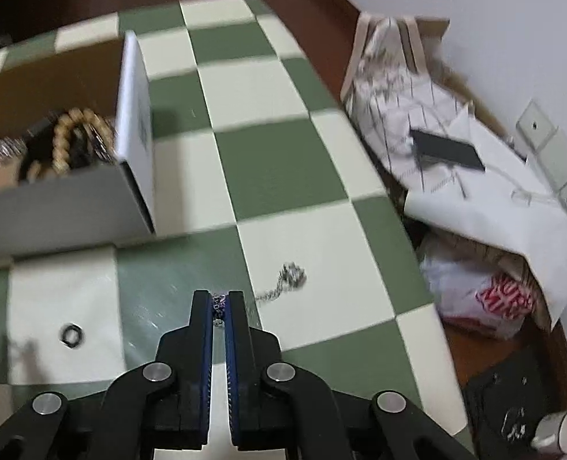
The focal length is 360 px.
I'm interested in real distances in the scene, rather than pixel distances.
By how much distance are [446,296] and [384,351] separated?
0.48m

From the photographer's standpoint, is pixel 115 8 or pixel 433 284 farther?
pixel 115 8

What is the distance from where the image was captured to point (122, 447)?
4.8cm

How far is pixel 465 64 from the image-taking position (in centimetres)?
73.5

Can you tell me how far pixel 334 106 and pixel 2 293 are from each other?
28.3 centimetres

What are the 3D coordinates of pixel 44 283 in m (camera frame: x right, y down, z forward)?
(-0.145, 0.036, 0.182)

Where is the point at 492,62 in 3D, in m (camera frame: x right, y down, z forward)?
(0.498, -0.362, 0.648)

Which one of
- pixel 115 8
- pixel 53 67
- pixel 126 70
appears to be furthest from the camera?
pixel 115 8

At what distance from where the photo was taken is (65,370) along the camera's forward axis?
0.16 metres

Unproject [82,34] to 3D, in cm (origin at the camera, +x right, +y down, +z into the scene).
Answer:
(-22.2, -22.7, 31.5)

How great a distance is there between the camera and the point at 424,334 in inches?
7.67

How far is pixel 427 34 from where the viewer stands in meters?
0.66

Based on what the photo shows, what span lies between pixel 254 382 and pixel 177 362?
0.063ft

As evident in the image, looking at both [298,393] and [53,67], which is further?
[53,67]

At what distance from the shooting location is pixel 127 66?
0.18m

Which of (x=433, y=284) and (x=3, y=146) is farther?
(x=433, y=284)

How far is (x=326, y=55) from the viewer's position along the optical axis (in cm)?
107.3

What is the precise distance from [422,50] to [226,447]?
80.7 centimetres

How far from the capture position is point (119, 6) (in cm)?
118.6

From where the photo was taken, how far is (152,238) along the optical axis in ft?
0.68

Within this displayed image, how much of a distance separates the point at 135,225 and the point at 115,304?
48 millimetres

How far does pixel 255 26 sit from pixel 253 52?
5.4 centimetres

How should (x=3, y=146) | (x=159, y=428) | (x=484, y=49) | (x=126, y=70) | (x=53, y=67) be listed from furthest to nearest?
(x=484, y=49) > (x=3, y=146) > (x=53, y=67) > (x=126, y=70) > (x=159, y=428)
